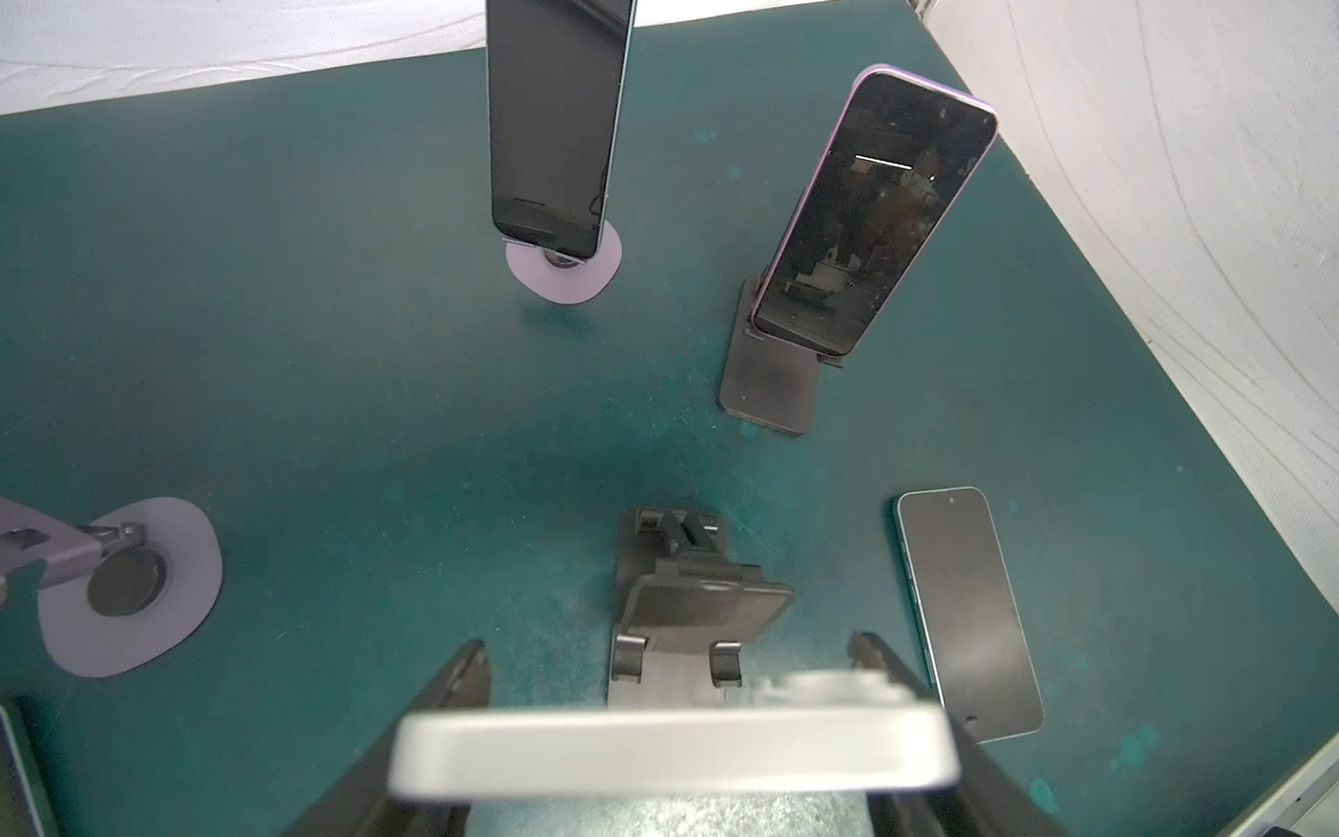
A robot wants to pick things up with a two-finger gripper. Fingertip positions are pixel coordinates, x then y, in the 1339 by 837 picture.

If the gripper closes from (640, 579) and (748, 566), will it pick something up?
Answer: No

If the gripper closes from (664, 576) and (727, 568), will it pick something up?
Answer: No

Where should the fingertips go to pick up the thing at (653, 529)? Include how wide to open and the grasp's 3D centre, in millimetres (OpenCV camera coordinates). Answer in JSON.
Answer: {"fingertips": [[608, 578], [787, 575]], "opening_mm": 84, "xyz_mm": [17, 76, 217]}

